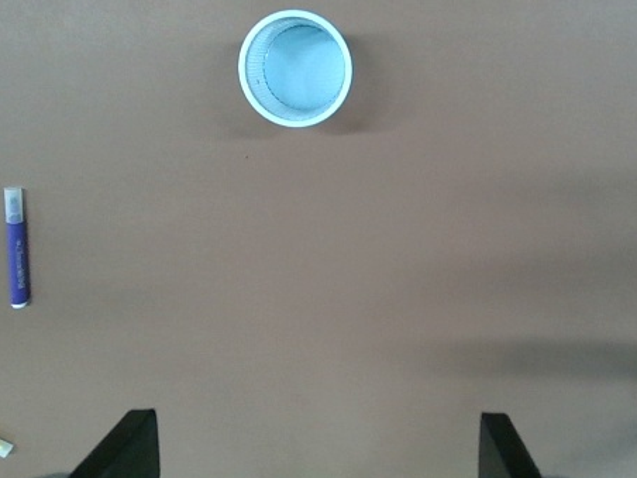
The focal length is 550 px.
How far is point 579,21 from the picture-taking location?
1.612 ft

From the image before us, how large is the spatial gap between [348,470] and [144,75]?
496mm

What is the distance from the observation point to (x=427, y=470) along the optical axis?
65.2 cm

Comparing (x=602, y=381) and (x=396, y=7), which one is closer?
(x=396, y=7)

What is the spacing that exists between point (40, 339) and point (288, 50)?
16.44 inches

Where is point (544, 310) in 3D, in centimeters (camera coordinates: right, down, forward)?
(24.8, 7.9, 58.2)

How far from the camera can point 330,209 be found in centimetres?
56.2

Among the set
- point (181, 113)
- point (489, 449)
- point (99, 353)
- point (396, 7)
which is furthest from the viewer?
point (99, 353)

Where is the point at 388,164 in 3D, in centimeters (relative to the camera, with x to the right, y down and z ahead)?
(7.1, -7.5, 54.4)

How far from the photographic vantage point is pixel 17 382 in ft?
2.12

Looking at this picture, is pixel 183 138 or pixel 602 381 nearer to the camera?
pixel 183 138

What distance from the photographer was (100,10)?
519 millimetres

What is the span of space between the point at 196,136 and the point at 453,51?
26.3 cm

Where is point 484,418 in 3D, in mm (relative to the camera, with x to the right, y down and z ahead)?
(43, 47, 140)

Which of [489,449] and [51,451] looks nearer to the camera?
[489,449]

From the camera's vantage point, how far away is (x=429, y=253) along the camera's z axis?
0.57 m

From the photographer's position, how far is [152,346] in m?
0.62

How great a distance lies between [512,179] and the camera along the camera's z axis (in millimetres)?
541

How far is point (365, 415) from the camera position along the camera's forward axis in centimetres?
63.4

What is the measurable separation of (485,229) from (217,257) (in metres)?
0.28

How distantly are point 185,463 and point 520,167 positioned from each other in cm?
51.4

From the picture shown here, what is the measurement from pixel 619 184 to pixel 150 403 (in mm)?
569

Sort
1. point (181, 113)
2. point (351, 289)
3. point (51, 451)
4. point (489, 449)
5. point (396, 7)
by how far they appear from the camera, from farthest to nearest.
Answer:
point (51, 451) → point (351, 289) → point (181, 113) → point (396, 7) → point (489, 449)
